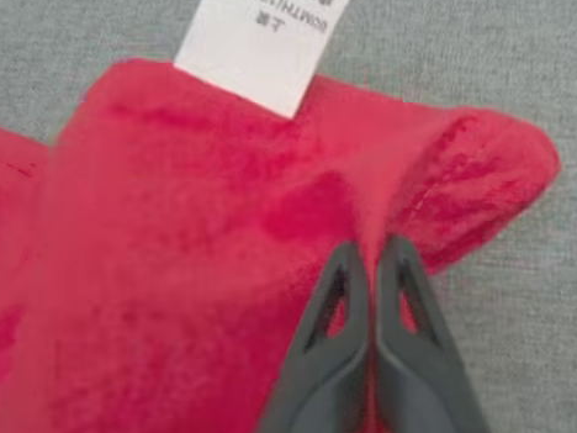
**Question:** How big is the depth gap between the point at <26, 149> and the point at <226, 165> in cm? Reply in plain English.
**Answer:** Behind the point at <226, 165>, at a greater camera distance, sits the point at <26, 149>, by 3.2 centimetres.

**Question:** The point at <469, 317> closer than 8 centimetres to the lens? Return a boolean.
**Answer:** false

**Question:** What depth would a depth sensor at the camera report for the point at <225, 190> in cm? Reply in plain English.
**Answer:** From the lens, the point at <225, 190> is about 12.3 centimetres away.

